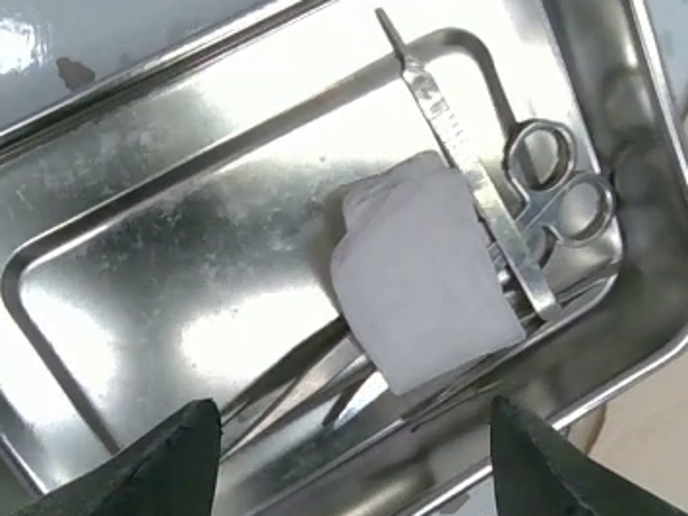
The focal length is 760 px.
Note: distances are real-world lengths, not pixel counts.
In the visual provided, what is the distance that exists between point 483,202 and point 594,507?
181 mm

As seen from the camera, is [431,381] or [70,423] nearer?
[70,423]

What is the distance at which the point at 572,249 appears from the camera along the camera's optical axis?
28.0 cm

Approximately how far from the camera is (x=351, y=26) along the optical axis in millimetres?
242

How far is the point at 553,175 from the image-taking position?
0.891 feet

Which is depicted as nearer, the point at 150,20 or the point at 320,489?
the point at 150,20

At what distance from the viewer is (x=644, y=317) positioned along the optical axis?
0.269 m

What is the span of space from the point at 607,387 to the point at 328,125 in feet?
0.414

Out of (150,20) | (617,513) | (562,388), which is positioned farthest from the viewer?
(562,388)

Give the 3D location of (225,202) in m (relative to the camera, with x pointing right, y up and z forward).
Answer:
(-0.037, 0.017, 0.243)

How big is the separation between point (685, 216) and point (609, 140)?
4.0 cm

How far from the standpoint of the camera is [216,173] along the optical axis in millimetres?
241

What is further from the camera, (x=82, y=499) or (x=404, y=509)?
(x=404, y=509)

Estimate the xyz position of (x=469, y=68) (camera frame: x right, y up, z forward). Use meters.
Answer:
(0.043, 0.063, 0.254)

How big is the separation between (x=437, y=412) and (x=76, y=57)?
6.64 inches

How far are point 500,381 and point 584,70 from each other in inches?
4.54

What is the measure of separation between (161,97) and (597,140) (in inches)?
5.96

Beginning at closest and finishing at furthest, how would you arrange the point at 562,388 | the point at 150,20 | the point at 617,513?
the point at 617,513 < the point at 150,20 < the point at 562,388

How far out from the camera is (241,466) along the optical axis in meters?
0.264

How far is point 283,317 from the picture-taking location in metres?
0.256

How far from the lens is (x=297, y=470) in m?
0.270

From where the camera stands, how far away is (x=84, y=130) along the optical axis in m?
0.227

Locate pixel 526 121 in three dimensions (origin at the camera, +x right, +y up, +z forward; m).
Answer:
(0.064, 0.048, 0.264)
